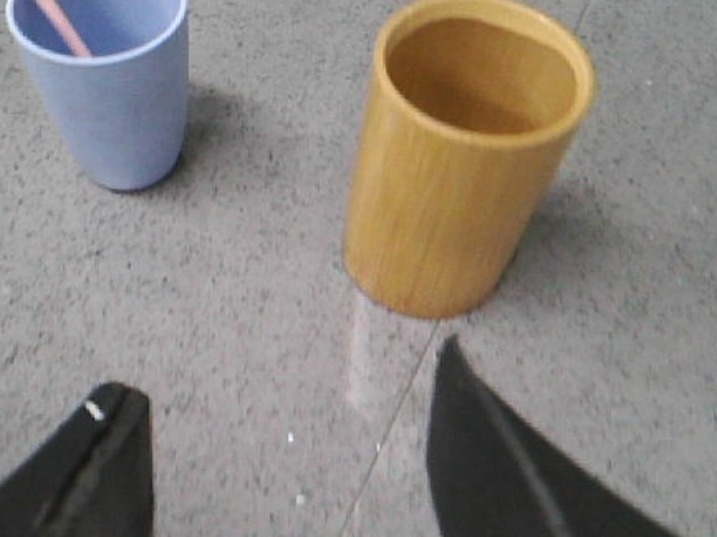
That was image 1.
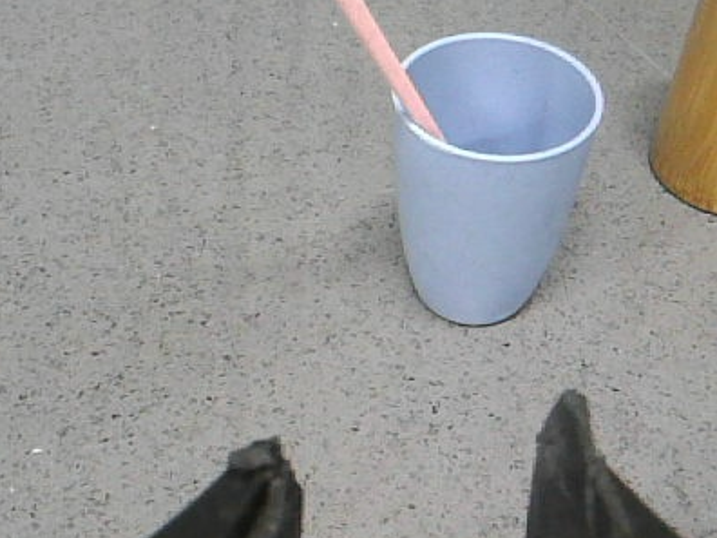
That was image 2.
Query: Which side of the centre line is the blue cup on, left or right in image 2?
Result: right
